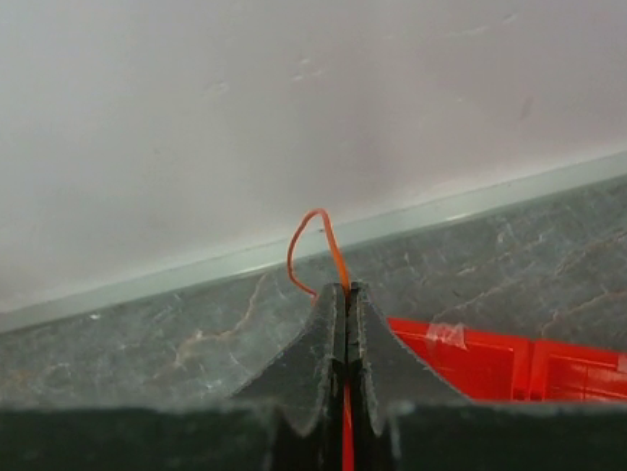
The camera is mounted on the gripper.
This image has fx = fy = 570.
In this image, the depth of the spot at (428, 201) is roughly 494 mm.
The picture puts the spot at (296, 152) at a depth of 421 mm.
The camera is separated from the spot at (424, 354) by 370 mm.
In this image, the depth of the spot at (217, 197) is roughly 460 mm.
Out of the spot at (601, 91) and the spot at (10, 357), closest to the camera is the spot at (601, 91).
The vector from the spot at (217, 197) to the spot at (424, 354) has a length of 206 mm.
